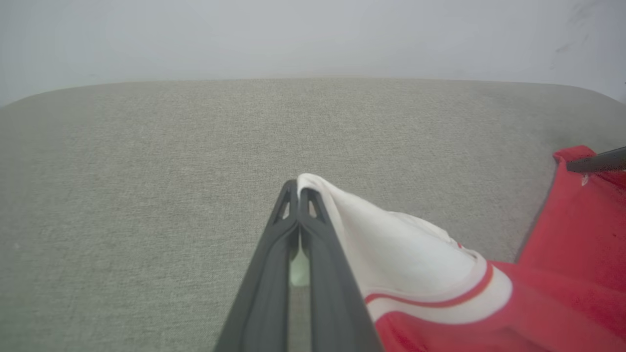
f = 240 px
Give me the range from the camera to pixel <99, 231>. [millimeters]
169 mm or so.
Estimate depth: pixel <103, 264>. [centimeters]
Approximately 15.4 cm.
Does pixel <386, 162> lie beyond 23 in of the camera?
no
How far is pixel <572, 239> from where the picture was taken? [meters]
Maybe 0.188 m.
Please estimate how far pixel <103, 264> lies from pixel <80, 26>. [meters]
That's roughly 0.514 m.
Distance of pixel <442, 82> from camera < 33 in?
yes
